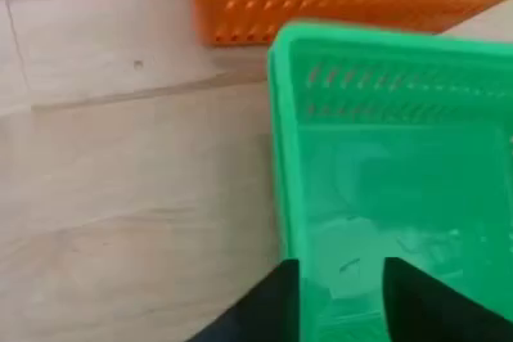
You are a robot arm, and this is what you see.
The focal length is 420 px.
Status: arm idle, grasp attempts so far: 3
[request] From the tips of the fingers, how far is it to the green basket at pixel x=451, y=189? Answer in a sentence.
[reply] The green basket at pixel x=451, y=189 is located 11 centimeters from the end effector's fingertips.
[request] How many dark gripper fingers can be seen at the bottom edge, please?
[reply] There are two gripper fingers in view.
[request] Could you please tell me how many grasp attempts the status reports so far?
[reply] The status reports 3 grasp attempts so far.
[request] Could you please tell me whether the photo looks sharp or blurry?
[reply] The photo looks rather blurry.
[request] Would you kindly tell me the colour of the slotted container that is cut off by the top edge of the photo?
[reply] It is orange.
